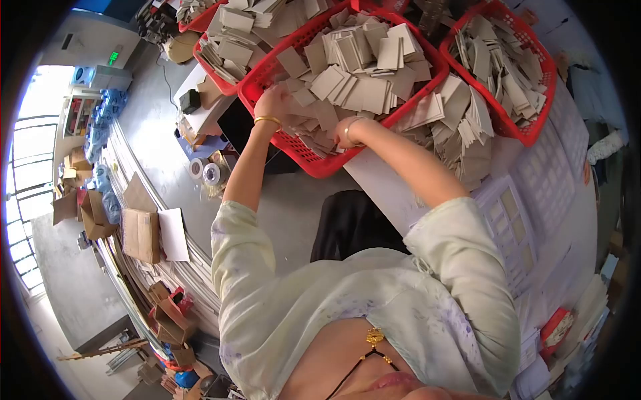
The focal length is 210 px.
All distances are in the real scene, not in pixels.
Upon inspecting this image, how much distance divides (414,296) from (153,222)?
2.303 meters

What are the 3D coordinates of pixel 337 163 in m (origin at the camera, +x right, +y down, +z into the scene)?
(0.037, -0.086, 0.463)

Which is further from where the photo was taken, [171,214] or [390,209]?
[171,214]

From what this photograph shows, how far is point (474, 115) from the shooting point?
32.6 centimetres

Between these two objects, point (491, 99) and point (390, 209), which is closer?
point (491, 99)

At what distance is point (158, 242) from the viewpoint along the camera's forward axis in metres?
1.652

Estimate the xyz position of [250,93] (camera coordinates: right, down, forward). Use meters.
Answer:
(-0.187, -0.288, 0.471)

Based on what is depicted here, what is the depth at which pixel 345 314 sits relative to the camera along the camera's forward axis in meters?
0.245

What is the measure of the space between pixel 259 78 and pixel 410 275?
585 millimetres

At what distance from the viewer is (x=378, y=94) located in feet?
1.438

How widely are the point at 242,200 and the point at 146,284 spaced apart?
2690mm

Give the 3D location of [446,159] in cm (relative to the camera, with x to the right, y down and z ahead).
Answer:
(35.4, -11.9, 49.6)

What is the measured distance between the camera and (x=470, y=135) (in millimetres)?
361

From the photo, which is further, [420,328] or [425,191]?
[425,191]

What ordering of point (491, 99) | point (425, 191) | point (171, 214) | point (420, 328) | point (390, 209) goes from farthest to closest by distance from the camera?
1. point (171, 214)
2. point (390, 209)
3. point (491, 99)
4. point (425, 191)
5. point (420, 328)

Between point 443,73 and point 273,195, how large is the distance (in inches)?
54.10

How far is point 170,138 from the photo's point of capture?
1.554 metres

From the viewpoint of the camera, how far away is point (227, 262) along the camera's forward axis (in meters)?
0.281

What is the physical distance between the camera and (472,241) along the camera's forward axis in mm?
200

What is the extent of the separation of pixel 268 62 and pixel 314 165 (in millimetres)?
318

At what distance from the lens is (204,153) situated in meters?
1.355

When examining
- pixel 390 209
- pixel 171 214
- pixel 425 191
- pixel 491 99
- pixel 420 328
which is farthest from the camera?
pixel 171 214

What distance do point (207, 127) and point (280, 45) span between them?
945mm
